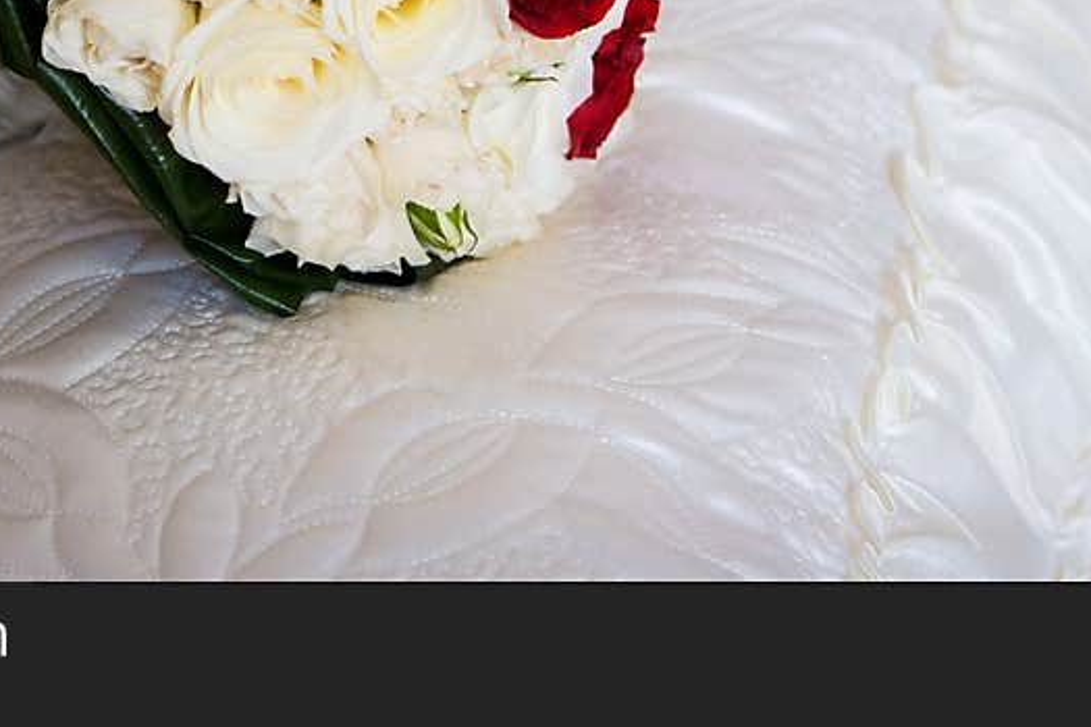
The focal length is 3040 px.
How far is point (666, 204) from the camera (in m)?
0.91
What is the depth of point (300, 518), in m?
0.81
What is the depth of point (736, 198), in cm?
91.2
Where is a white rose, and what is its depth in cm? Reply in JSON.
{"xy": [264, 92], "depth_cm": 81.5}
